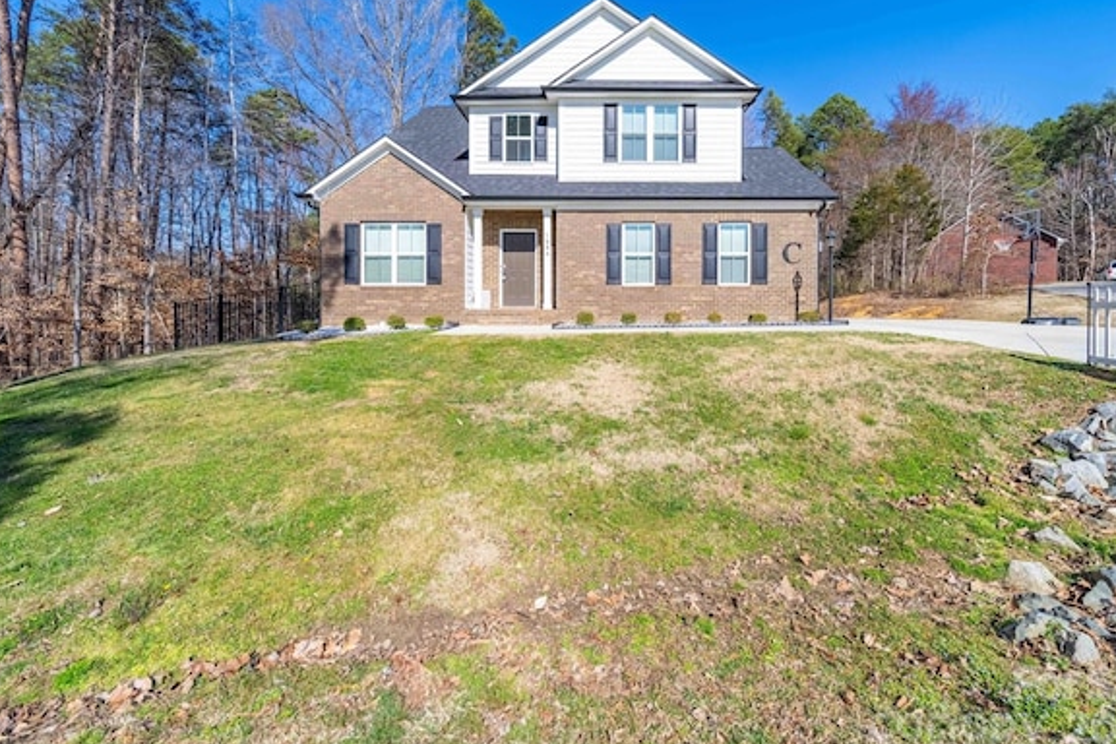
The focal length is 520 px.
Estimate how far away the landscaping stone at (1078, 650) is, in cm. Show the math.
Endpoints: (1062, 649), (1099, 649)
Physical size: about 21.5 cm
Size in the image = 1099 - 1062 = 37 px
Depth = focal length * physical size / size in the image = 520 * 21.5 / 37 = 302.2 cm
